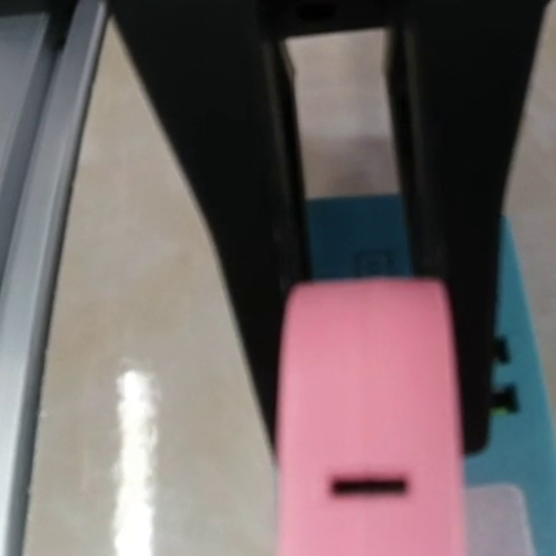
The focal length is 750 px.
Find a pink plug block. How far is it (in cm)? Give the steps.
Location: (372, 494)
Endpoints: (279, 426), (459, 426)
Apparent size = 459 − 279 = 180 px
Physical size ≈ 1.7 cm
Distance from the camera = focal length × physical size ÷ apparent size = 750 × 1.7 ÷ 180 = 7.1 cm
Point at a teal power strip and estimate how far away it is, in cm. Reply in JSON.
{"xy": [359, 233], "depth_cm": 14.8}
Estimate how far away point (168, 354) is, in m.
0.17
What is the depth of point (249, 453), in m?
0.15
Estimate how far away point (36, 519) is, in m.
0.14
